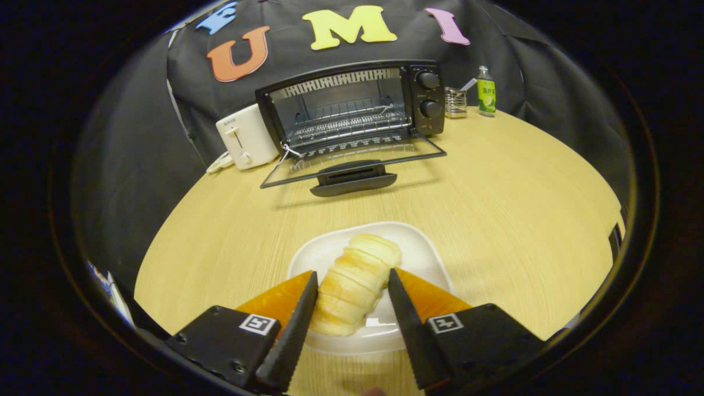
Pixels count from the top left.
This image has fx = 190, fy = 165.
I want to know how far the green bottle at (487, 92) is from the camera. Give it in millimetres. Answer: 372 mm
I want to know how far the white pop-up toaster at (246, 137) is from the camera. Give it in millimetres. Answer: 362 mm
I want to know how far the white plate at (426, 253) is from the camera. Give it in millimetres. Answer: 165 mm
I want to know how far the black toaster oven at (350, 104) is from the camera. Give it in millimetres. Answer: 473 mm
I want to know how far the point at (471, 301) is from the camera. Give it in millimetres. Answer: 113 mm
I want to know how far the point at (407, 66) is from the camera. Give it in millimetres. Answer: 235 mm
